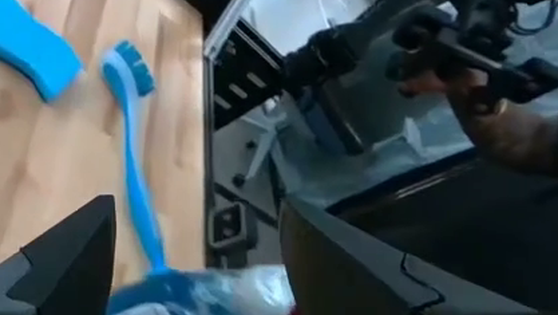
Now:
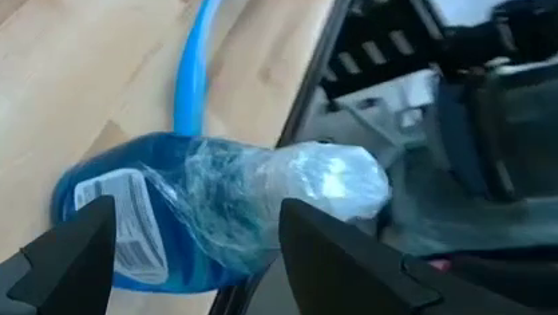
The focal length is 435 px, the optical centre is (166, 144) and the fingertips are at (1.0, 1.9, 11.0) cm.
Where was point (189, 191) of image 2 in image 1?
[199, 310]
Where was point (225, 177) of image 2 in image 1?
[220, 300]
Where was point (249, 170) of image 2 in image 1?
[231, 293]
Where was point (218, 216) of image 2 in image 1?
out of view
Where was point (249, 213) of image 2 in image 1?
out of view
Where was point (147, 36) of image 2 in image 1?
[97, 174]
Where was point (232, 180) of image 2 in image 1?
[224, 301]
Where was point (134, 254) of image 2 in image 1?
out of view
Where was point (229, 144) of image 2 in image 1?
[213, 278]
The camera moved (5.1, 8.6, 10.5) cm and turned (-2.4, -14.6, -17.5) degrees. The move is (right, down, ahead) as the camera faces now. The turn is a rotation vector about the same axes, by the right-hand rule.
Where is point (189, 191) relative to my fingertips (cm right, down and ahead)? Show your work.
Match in image 1: (199, 310)
Lens distortion: small
With the camera's turn undone = (199, 310) rotated by (2.4, 14.6, 17.5) degrees = (261, 315)
Shift in y = 315 - 191 = 124 px
Pixels from centre = 315 - 144 = 171 px
Depth = (focal length × move down - pixels from centre × move ahead) / shift = (435 × 8.6 - 171 × 10.5) / 124 = (3741 - 1795.5) / 124 = 1945.5 / 124 = 15.7 cm
Right of the camera = (x - centre x) × depth / focal length = (189 - 166) × 15.7 / 435 = 0.8 cm
Down from the camera = (y - centre y) × depth / focal length = (191 - 144) × 15.7 / 435 = 1.7 cm
Offset = (right, down, depth) - fingertips = (0.8, 1.7, 15.7) - (1.0, 1.9, 11.0) = (-0.2, -0.2, 4.7) cm
Between the fingers? no
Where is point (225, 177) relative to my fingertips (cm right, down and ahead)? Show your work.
Match in image 1: (220, 300)
Lens distortion: small
With the camera's turn undone = (220, 300) rotated by (2.4, 14.6, 17.5) degrees = (285, 314)
Shift in y = 314 - 177 = 137 px
Pixels from centre = 314 - 144 = 170 px
Depth = (focal length × move down - pixels from centre × move ahead) / shift = (435 × 8.6 - 170 × 10.5) / 137 = (3741 - 1785) / 137 = 1956 / 137 = 14.3 cm
Right of the camera = (x - centre x) × depth / focal length = (225 - 166) × 14.3 / 435 = 1.9 cm
Down from the camera = (y - centre y) × depth / focal length = (177 - 144) × 14.3 / 435 = 1.1 cm
Offset = (right, down, depth) - fingertips = (1.9, 1.1, 14.3) - (1.0, 1.9, 11.0) = (0.9, -0.8, 3.3) cm
Between the fingers? no
